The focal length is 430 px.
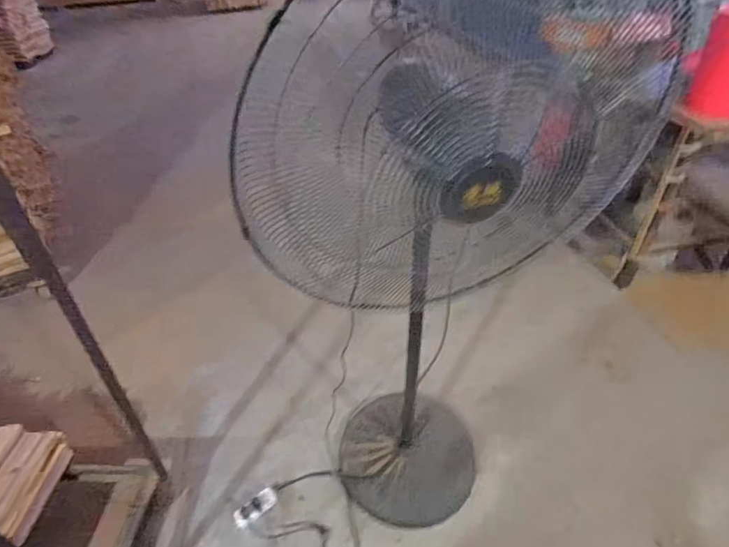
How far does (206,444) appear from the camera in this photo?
1.538m

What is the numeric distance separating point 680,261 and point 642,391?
85.9 cm

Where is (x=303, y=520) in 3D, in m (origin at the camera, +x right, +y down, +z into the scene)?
(-0.191, 0.764, 1.325)

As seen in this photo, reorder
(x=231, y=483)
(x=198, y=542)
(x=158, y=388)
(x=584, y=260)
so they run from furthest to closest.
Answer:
(x=584, y=260) → (x=158, y=388) → (x=231, y=483) → (x=198, y=542)

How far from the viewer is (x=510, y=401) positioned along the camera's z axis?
5.419 feet

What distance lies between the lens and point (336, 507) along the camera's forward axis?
4.431 feet

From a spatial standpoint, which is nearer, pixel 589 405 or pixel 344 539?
pixel 344 539

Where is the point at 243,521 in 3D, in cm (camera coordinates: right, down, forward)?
(-36.7, 74.8, 128.8)

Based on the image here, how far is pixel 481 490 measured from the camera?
4.466 ft

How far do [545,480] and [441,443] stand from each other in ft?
1.150

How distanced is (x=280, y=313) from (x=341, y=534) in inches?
39.15

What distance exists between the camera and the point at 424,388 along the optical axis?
167.7 cm

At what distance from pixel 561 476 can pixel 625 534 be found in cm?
21.3

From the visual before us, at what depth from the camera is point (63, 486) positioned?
4.156 ft

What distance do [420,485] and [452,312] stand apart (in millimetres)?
757

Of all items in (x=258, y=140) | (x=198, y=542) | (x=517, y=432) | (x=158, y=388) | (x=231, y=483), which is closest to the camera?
(x=258, y=140)

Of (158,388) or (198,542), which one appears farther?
(158,388)

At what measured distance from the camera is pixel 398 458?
1418 mm

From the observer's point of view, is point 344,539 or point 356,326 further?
point 356,326

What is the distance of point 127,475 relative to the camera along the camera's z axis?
1426 millimetres

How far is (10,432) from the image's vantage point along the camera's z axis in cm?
126.1

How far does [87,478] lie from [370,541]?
0.901 metres

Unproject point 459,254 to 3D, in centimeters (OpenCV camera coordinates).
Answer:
(20.5, -4.1, 93.3)
